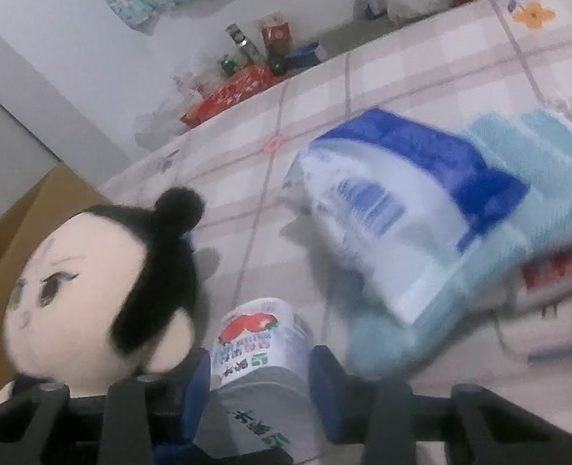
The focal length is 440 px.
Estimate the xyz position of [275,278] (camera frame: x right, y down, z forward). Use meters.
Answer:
(-0.007, 0.030, 0.295)

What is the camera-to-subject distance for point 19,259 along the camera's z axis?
360mm

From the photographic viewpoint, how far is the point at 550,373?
0.16 meters

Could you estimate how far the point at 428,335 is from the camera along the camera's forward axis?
6.77 inches

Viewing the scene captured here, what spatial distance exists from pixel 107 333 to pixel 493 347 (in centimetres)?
19.7

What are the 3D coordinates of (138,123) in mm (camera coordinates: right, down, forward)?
(-549, -416, 1577)

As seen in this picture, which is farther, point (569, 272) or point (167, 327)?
point (167, 327)

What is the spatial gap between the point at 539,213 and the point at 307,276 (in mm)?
155

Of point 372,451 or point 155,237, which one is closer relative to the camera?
point 372,451

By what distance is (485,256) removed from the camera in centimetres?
16.6

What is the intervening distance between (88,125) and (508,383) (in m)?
1.57

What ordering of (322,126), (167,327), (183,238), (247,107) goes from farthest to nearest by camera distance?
(247,107)
(322,126)
(183,238)
(167,327)

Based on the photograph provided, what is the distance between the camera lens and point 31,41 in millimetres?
1263

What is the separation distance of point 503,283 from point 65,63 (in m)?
1.62

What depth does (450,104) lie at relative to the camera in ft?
0.98

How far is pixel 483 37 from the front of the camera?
1.024 ft

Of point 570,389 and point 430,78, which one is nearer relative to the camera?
point 570,389

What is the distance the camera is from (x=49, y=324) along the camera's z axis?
0.739 ft

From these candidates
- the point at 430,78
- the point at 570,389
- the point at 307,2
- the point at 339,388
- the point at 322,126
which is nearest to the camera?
the point at 339,388

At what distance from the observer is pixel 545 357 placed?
0.16 m

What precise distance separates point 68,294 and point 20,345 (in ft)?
0.18

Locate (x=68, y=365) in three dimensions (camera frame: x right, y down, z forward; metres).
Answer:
(-0.122, 0.074, 0.222)

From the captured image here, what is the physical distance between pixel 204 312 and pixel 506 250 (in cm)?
22.1
